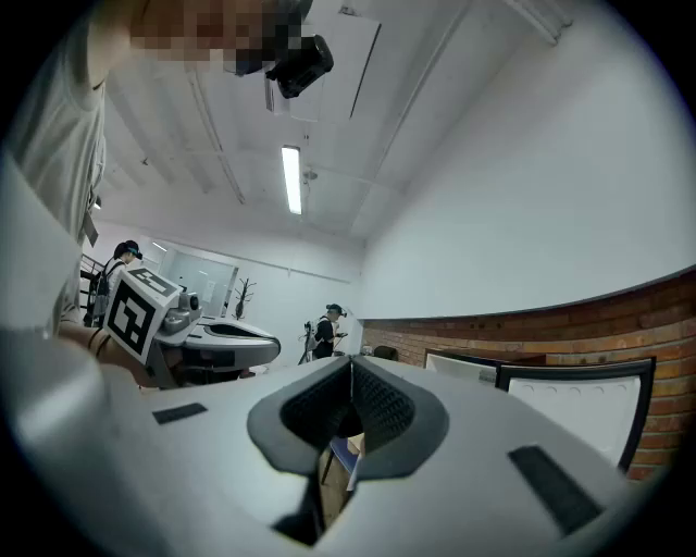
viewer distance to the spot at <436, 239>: 120cm
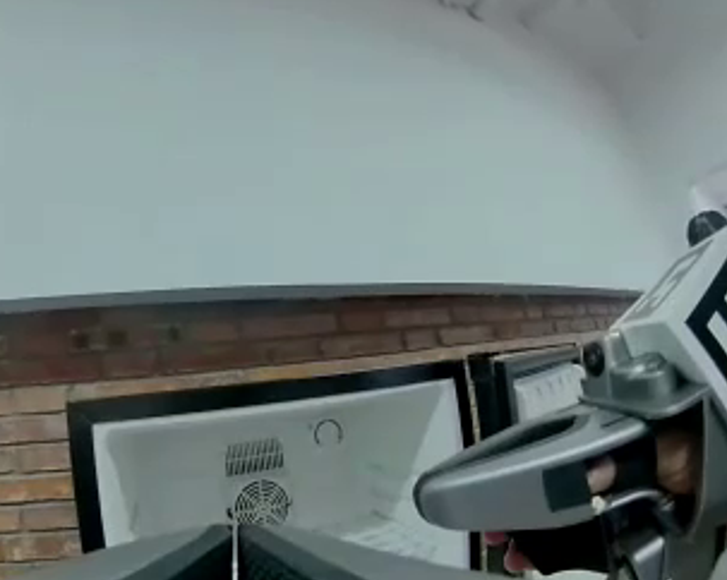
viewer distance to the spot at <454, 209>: 95cm
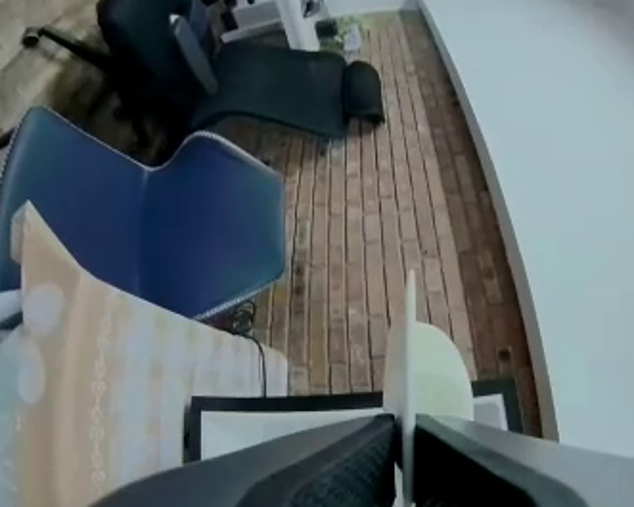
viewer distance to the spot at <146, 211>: 74cm
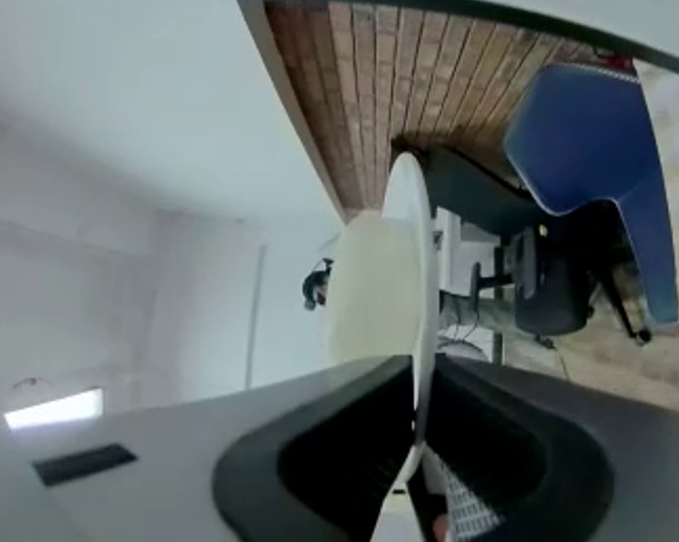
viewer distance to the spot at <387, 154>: 130cm
